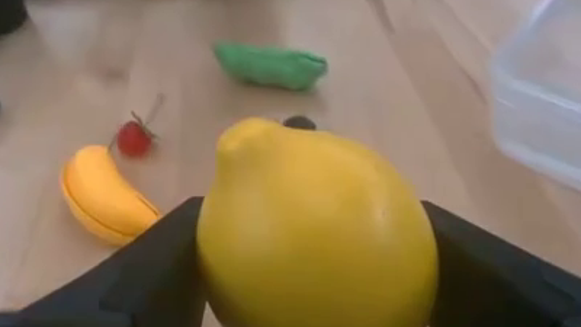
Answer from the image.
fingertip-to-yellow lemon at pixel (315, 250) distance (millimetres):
35
